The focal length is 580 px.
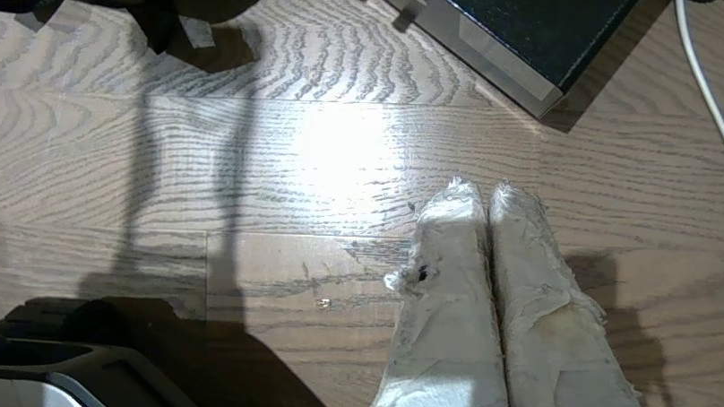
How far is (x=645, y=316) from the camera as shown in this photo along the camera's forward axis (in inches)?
21.19

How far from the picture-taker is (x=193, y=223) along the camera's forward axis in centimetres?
60.2

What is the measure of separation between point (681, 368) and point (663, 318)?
0.055 m

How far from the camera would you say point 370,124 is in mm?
580

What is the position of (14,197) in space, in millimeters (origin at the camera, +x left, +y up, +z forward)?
(347, 4, 628)

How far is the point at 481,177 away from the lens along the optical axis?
0.562 meters

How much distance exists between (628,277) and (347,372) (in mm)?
297

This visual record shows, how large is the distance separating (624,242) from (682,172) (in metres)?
0.089

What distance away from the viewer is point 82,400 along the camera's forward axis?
365 mm

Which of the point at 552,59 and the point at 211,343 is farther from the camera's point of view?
the point at 211,343

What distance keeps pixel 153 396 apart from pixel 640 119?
1.607ft

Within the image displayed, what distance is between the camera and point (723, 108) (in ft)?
1.741

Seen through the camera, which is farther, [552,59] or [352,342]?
[352,342]

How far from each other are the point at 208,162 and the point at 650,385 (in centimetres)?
49.7

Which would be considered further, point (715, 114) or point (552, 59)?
point (715, 114)

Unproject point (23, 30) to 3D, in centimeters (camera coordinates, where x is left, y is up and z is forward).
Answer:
(33.3, 17.1, 62.8)

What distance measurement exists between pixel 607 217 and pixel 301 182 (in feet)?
1.000

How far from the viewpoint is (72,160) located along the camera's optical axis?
0.620 meters

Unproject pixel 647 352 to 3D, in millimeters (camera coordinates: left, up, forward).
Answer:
(-284, -149, 538)

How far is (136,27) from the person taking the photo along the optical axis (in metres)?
0.613

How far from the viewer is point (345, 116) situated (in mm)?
583
